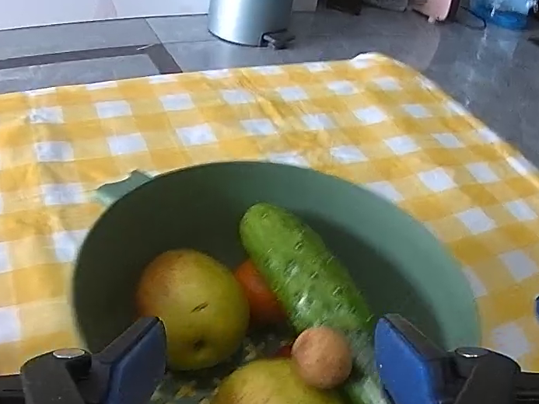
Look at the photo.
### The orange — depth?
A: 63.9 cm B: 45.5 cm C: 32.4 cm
C

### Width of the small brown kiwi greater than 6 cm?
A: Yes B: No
B

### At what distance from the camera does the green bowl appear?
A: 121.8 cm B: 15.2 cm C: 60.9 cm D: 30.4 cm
D

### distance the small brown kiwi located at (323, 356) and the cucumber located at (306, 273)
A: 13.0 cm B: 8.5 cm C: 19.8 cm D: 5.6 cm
D

